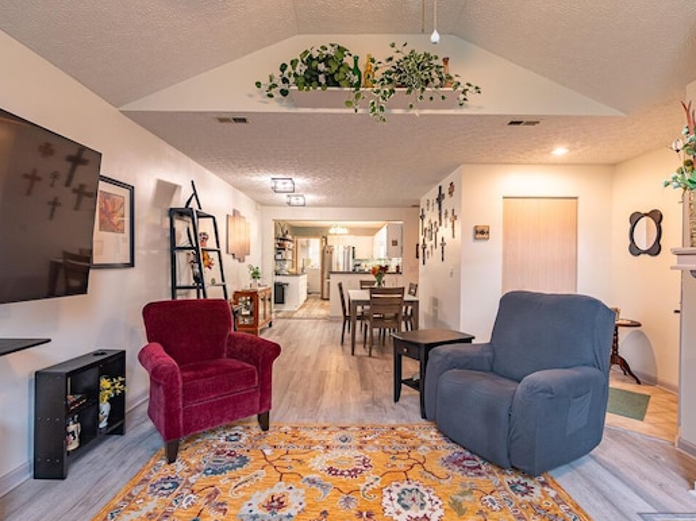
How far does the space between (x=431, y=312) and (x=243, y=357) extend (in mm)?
3901

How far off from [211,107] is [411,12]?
1.63m

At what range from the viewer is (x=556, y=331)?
2.50 m

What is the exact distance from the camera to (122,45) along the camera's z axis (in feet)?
7.70

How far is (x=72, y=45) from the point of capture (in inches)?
86.7

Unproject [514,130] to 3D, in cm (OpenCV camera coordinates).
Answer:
(144, -113, 329)

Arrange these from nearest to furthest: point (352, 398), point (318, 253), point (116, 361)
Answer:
point (116, 361) < point (352, 398) < point (318, 253)

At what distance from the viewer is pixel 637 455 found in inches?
96.9

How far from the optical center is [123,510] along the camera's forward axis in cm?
182

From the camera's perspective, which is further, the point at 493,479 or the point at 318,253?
the point at 318,253

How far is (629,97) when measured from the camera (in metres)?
2.84

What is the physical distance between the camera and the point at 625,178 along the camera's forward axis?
4288 mm

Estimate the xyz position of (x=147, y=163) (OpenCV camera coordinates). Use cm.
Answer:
(-181, -87, 338)

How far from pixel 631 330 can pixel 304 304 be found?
7787mm

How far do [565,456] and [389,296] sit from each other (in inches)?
114

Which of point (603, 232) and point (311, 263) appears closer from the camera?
point (603, 232)

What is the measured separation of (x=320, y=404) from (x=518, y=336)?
171cm

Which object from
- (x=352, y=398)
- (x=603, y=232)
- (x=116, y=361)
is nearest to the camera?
(x=116, y=361)

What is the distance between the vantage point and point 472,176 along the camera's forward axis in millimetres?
4429

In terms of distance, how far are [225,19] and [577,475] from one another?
141 inches

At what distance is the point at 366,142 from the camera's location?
361 centimetres

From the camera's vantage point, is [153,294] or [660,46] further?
[153,294]

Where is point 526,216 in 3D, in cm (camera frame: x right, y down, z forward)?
(211, -52, 449)
